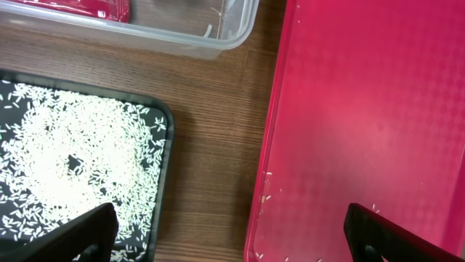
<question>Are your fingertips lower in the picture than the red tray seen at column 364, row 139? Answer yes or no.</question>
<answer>Yes.</answer>
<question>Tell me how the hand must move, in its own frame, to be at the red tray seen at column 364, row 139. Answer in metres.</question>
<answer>Right 0.16 metres, down 0.06 metres, forward 0.18 metres.</answer>
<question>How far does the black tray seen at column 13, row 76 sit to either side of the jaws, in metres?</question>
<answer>Left 0.20 metres.</answer>
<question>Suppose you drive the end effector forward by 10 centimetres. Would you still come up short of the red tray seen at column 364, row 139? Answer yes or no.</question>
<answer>Yes.</answer>
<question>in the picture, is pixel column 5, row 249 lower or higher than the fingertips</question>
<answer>Lower.</answer>
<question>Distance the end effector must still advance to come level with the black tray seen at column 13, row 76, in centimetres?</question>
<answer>14 centimetres.</answer>
